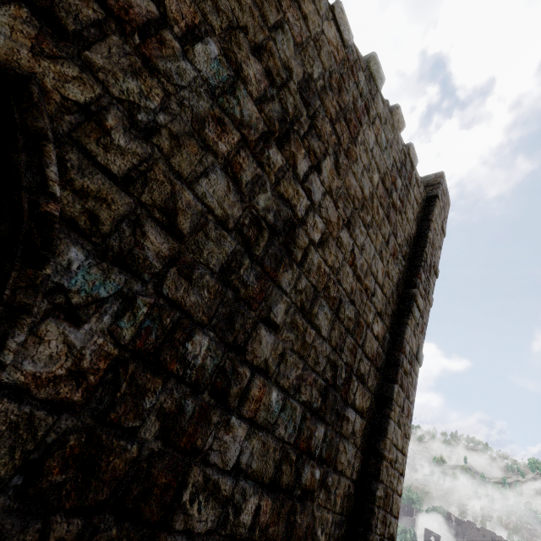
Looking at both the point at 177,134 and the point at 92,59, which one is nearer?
the point at 92,59

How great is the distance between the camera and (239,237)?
291 centimetres

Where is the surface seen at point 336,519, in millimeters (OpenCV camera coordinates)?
(959, 3644, 3959)

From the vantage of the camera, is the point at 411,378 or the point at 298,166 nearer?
the point at 298,166

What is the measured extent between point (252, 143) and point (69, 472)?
10.7ft

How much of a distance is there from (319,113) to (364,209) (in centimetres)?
193

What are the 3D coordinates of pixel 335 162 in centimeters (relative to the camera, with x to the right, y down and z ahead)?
(106, -177, 443)

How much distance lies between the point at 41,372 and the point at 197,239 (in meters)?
1.46

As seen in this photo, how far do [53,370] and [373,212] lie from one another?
17.6ft

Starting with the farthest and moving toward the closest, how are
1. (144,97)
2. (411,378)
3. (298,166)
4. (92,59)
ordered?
(411,378) → (298,166) → (144,97) → (92,59)

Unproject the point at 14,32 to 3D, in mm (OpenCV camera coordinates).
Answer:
(-1553, -1445, 1643)

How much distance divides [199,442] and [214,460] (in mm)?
281

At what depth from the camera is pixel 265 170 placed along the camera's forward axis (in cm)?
325

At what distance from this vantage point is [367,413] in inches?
193

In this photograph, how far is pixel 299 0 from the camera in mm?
3777

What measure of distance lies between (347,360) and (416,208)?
5130 millimetres

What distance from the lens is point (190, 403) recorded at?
2391mm

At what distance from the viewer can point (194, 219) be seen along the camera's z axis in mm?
2525

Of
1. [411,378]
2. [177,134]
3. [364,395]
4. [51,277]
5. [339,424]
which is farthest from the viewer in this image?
[411,378]

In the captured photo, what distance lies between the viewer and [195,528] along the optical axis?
2367 mm

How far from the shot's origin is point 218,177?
108 inches

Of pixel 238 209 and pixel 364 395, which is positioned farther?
pixel 364 395

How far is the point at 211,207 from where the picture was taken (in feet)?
8.75
